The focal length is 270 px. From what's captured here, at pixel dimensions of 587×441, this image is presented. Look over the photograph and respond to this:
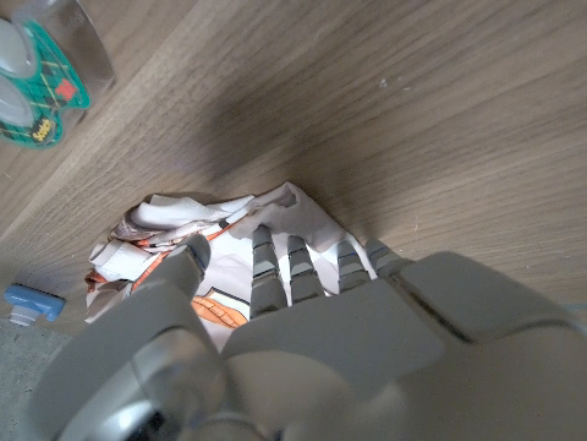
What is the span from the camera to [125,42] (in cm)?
11.3

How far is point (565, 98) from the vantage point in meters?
0.128

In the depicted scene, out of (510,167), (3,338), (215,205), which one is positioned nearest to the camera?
(510,167)

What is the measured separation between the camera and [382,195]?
18.0cm

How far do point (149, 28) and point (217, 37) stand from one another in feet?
0.094

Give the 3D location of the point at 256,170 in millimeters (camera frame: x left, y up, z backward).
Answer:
(24, 28, -168)

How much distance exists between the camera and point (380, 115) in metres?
0.137

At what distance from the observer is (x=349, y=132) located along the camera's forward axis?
14.5cm

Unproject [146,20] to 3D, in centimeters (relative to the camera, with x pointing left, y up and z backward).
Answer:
(6.1, 7.5, -10.7)

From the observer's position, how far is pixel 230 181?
17.7 centimetres

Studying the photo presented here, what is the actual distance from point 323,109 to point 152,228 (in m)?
0.145

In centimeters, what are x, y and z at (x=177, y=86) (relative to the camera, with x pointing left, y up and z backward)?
(5.6, 6.0, -12.8)

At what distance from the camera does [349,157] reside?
0.517 feet

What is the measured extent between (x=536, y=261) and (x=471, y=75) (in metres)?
0.173

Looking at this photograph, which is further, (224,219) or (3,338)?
(3,338)

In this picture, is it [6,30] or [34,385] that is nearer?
[6,30]

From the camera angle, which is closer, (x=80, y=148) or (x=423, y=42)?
(x=423, y=42)

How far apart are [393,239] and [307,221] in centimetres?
8.6

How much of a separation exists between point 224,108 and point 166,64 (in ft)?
0.101

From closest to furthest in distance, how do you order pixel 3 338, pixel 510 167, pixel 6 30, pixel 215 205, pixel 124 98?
pixel 6 30 → pixel 124 98 → pixel 510 167 → pixel 215 205 → pixel 3 338

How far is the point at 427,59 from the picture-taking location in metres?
0.117

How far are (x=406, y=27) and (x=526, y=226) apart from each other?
0.508ft

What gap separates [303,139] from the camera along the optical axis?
149mm
